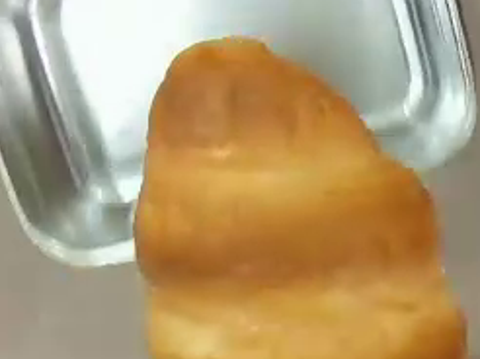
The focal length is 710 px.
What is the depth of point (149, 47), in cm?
30.2
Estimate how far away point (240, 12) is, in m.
0.300
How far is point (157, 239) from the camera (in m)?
0.096
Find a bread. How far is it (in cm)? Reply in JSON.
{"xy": [309, 352], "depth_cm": 9.1}
